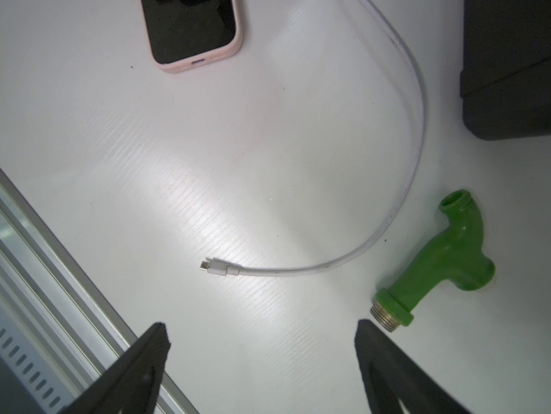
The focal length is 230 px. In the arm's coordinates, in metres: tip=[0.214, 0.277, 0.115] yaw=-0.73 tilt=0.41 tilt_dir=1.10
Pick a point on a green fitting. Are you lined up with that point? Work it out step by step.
Green fitting: at (452, 259)
Where the gripper would land: (274, 258)
Error right in the picture ≈ 0.124 m
Error up in the picture ≈ 0.012 m
Picture right, in the arm's axes = (cos(yaw), sin(yaw)) = (cos(-0.73), sin(-0.73)) = (0.745, -0.667)
Picture up, in the arm's axes = (-sin(yaw), cos(yaw)) = (0.667, 0.745)
Move = error right × picture right + error up × picture up = 0.124 × (0.745, -0.667) + 0.012 × (0.667, 0.745) = (0.100, -0.074) m
New position = tip + move = (0.214, 0.277) + (0.100, -0.074) = (0.314, 0.203) m
Length of the move = √(0.100² + (-0.074)²) = 0.124 m
Lined up (within 0.02 m)? 0.124 ≥ 0.02, so no
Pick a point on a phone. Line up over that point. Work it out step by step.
Phone: at (195, 29)
Where the gripper would land: (274, 258)
Error right in the picture ≈ -0.063 m
Error up in the picture ≈ 0.169 m
Picture right, in the arm's axes = (cos(yaw), sin(yaw)) = (cos(-0.73), sin(-0.73)) = (0.745, -0.667)
Picture up, in the arm's axes = (-sin(yaw), cos(yaw)) = (0.667, 0.745)
Move = error right × picture right + error up × picture up = -0.063 × (0.745, -0.667) + 0.169 × (0.667, 0.745) = (0.066, 0.168) m
New position = tip + move = (0.214, 0.277) + (0.066, 0.168) = (0.280, 0.445) m
Length of the move = √(0.066² + 0.168²) = 0.180 m
Lined up before moving (within 0.02 m)? 0.180 ≥ 0.02, so no
